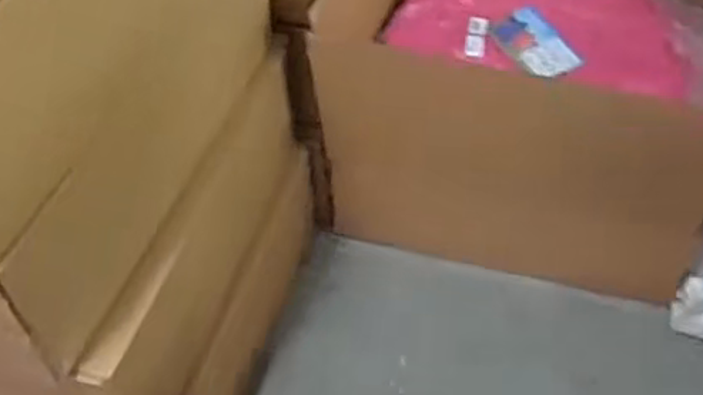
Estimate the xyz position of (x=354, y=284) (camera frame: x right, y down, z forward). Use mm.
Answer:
(6, 148, 1566)

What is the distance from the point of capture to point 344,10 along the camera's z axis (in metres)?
1.648

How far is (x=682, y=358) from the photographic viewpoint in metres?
1.524

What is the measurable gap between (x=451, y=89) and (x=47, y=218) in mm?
786

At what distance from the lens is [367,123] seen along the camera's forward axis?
160.5 centimetres

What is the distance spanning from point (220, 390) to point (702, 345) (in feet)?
2.614

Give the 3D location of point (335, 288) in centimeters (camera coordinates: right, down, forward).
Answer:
(-2.5, 15.6, 157.3)

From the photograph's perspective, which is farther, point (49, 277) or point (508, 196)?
point (508, 196)

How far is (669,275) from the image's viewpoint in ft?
4.844

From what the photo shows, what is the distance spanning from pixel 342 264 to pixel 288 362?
19.0 cm

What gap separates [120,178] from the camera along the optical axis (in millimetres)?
1088

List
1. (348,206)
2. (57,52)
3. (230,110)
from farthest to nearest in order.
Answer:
(348,206) → (230,110) → (57,52)

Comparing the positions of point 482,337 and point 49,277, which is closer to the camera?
point 49,277

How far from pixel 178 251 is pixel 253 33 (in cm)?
33.8

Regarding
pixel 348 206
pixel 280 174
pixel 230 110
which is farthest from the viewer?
pixel 348 206

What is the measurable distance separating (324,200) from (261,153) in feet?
0.818

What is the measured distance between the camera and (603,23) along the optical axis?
1.643 m

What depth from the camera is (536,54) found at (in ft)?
5.359

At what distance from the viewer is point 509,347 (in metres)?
1.455

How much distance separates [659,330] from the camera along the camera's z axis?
147.2cm

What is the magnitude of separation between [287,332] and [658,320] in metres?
0.614

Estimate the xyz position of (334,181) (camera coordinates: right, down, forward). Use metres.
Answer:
(-0.029, -0.029, 1.642)

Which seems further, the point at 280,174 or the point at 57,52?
the point at 280,174
